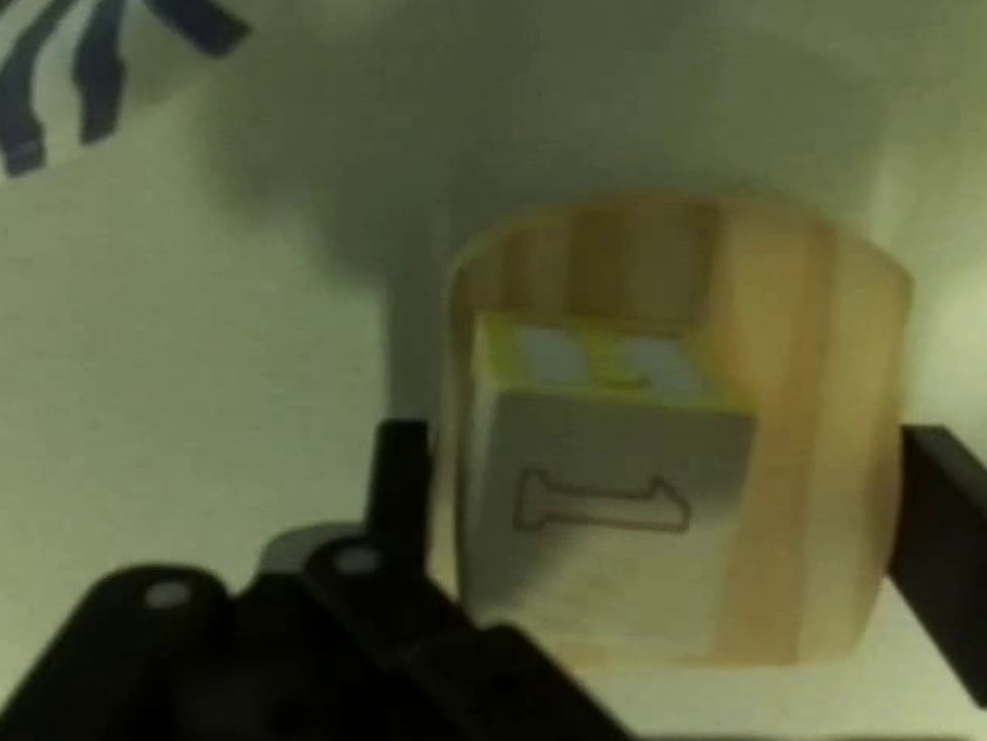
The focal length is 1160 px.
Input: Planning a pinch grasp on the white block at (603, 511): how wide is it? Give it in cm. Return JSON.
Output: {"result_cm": 3.1}
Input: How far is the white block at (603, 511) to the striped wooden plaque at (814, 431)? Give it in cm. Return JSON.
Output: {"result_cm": 4.2}
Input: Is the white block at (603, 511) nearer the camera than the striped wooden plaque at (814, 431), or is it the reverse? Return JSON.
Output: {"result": "white block"}
